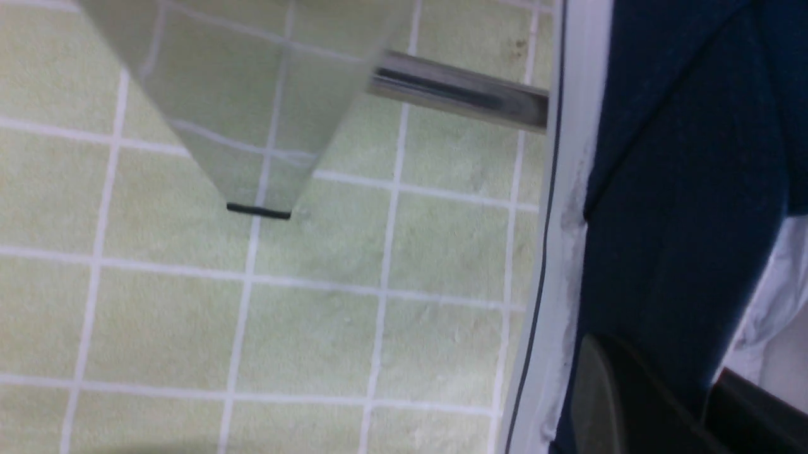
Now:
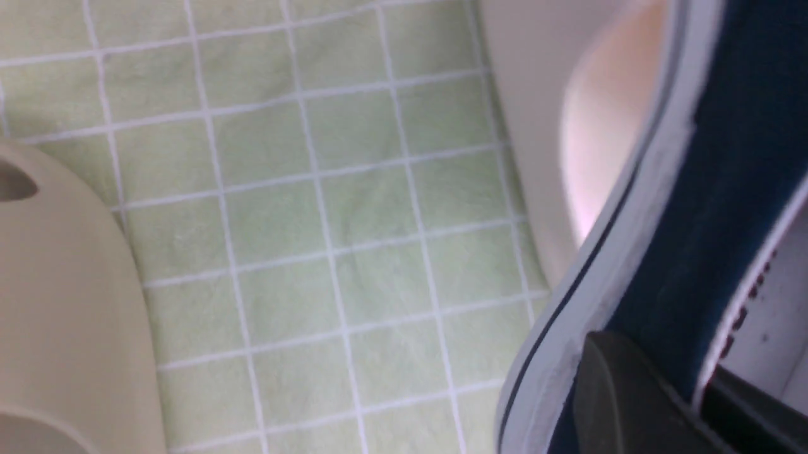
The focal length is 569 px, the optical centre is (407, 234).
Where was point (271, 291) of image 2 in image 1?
out of view
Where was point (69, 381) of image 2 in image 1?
out of view
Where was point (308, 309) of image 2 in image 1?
out of view
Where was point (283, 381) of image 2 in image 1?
out of view
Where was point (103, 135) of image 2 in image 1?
out of view
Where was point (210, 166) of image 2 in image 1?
out of view
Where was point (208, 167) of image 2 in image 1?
out of view
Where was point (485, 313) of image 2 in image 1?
out of view
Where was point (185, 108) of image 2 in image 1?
out of view
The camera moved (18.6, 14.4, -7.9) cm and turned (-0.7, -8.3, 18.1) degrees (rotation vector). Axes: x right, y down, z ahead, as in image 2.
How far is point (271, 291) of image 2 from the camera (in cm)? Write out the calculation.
In image 1: out of view, so can't triangulate
Depth by eye: about 28.2 cm
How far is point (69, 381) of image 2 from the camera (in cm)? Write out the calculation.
In image 1: out of view, so can't triangulate
Depth by eye: about 22.5 cm
